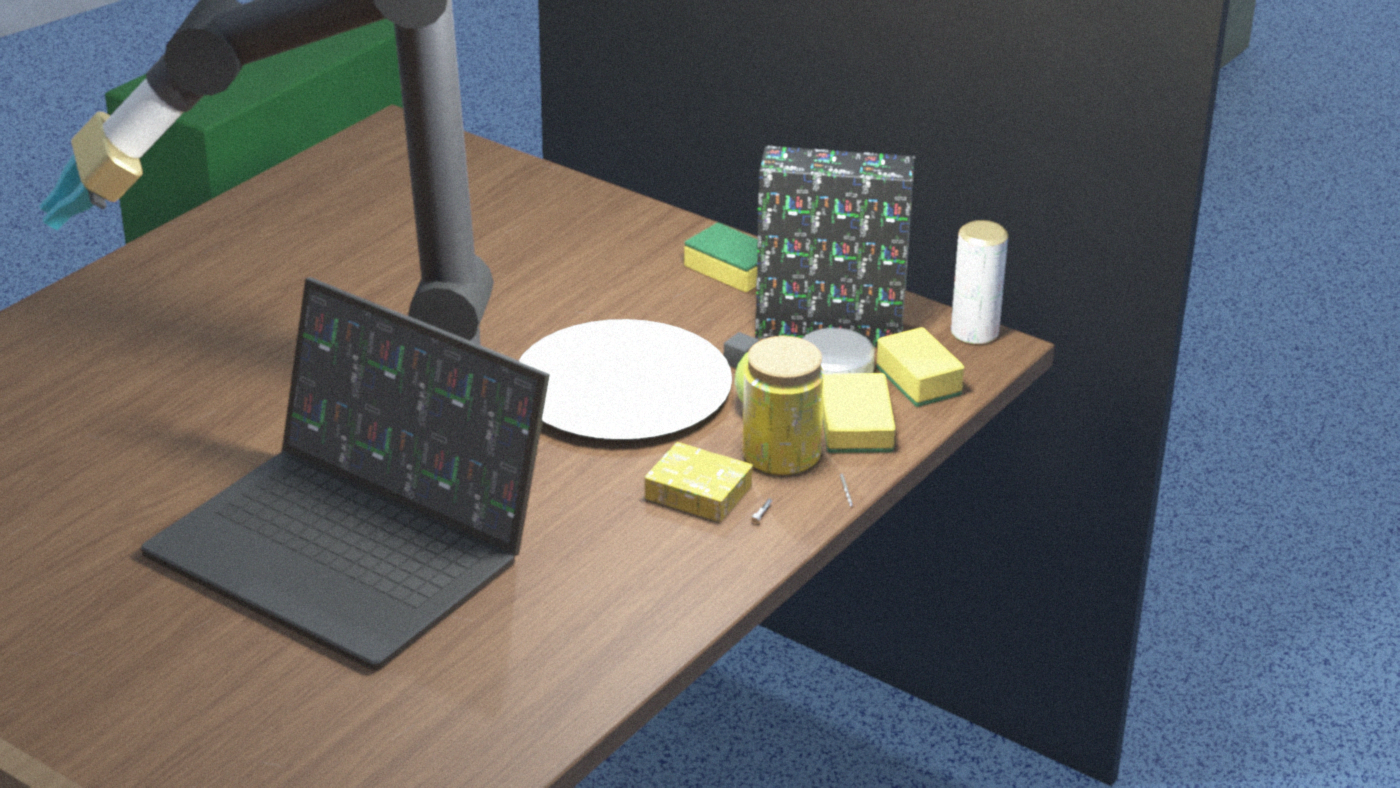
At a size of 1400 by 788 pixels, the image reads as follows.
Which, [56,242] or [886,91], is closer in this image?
[886,91]

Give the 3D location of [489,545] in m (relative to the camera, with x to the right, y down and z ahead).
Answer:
(-0.206, 0.148, 2.328)

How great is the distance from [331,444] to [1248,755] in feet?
5.316

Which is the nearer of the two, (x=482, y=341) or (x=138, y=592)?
(x=138, y=592)

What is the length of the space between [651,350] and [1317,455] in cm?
182.8

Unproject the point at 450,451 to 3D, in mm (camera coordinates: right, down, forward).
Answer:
(-245, 56, 2337)

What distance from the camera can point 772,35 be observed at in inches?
123.56

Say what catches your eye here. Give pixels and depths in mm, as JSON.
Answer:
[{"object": "laptop", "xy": [373, 483], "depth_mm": 2400}]

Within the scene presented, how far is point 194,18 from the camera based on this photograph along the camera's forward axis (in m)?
2.411

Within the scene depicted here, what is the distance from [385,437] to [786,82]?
1001 millimetres

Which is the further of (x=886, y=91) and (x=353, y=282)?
(x=886, y=91)

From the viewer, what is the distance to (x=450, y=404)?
232.6 cm

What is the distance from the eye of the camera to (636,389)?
2579mm

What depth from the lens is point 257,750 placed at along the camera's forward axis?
6.868 ft

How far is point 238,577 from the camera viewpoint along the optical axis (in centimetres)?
228.1

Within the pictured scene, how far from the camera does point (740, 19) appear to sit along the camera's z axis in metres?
3.159

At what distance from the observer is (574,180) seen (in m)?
2.986

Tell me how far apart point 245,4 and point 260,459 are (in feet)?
1.529
